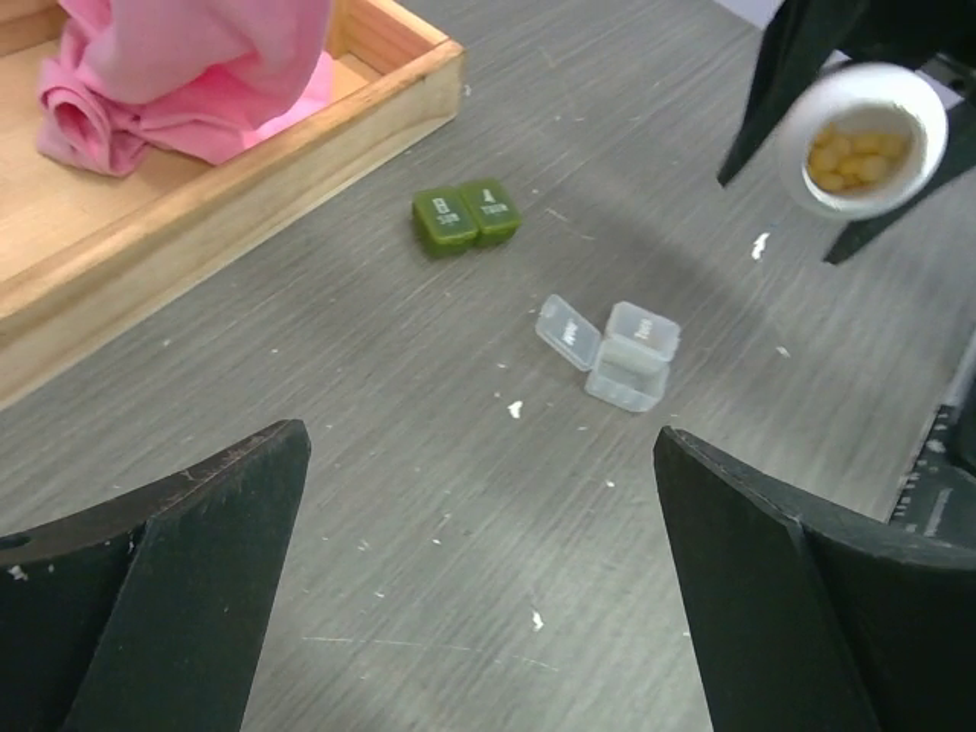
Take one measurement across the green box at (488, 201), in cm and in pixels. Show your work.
Physical span ≈ 4.1 cm
Edges: (481, 180), (502, 241)
Apparent span = √((502 − 481)² + (241 − 180)²) = 65 px
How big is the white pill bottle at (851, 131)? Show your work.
Physical span ≈ 4.8 cm
Edges: (809, 88), (913, 193)
Apparent span = √((913 − 809)² + (193 − 88)²) = 148 px
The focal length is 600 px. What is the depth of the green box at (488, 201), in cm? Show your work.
Distance = focal length × physical span ÷ apparent span = 600 × 4.1 ÷ 65 = 37.8 cm
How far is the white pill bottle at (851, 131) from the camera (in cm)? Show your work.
Distance = focal length × physical span ÷ apparent span = 600 × 4.8 ÷ 148 = 19.5 cm
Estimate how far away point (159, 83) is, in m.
0.289
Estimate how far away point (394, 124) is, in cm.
37.8
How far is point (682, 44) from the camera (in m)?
0.548
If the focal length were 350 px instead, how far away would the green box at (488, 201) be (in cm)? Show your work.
Distance = focal length × physical span ÷ apparent span = 350 × 4.1 ÷ 65 = 22.1 cm
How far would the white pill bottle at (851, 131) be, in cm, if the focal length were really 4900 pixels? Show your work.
Distance = focal length × physical span ÷ apparent span = 4900 × 4.8 ÷ 148 = 158.9 cm
